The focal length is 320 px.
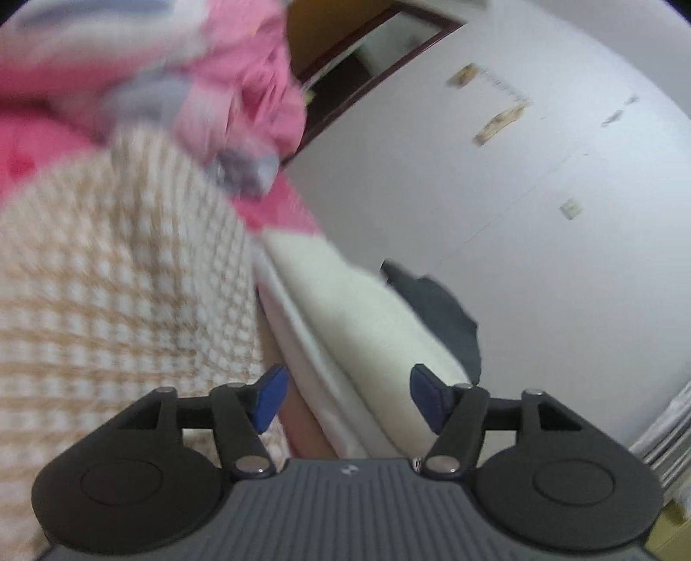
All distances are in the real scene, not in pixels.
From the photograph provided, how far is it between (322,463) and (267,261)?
0.946 ft

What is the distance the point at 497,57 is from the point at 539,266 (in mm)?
1302

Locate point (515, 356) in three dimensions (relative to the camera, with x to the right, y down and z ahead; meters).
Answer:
(0.719, 0.251, 1.251)

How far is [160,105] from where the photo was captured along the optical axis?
34.5 cm

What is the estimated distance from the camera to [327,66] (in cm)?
213.1

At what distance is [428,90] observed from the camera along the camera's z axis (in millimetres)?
1553

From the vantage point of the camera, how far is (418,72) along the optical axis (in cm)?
159.3

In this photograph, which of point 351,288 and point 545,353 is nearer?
point 351,288

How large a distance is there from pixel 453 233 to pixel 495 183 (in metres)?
0.330

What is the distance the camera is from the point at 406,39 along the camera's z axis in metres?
2.011

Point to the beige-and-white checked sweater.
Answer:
(121, 293)

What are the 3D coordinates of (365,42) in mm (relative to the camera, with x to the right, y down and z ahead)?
(144, -2212, 2140)

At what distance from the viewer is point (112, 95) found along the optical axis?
29.2cm

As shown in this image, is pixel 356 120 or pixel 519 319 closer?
pixel 519 319

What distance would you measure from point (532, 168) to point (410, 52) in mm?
1164

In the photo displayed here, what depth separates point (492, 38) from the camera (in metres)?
1.383

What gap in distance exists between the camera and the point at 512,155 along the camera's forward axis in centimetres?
131.8

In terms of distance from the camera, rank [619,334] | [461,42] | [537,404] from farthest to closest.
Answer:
[461,42]
[619,334]
[537,404]
